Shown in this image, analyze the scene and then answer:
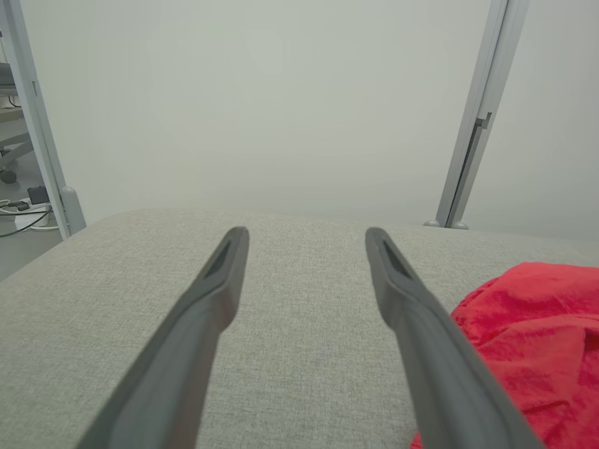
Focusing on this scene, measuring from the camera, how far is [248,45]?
0.623 m

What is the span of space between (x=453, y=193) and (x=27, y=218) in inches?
57.65

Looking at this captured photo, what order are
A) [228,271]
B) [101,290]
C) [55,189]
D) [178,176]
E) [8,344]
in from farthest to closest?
[55,189] → [178,176] → [101,290] → [8,344] → [228,271]

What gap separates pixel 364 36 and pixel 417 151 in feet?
0.873

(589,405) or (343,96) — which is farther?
(343,96)

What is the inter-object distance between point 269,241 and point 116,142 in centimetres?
60.4

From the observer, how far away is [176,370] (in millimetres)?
63

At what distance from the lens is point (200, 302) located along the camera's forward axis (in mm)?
77

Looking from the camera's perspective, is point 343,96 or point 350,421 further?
point 343,96

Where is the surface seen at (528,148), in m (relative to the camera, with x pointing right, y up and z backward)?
(0.509, 0.169, -0.641)

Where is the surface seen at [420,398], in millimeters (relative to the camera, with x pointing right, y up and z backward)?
(25, -36, -63)

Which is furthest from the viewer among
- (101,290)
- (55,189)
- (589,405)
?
(55,189)

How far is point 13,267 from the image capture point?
943 mm

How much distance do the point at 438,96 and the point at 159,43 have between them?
1.972ft

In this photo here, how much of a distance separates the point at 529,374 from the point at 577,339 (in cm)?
3.8

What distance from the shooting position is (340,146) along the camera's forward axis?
27.40 inches

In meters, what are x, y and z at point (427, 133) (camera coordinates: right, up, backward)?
(0.282, 0.201, -0.656)

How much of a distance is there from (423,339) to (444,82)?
2.235 ft

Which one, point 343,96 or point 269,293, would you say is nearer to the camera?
point 269,293

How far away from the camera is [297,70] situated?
2.077ft

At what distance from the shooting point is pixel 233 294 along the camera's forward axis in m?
0.087

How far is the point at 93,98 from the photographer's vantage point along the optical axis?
724 mm

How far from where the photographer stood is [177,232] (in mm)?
421
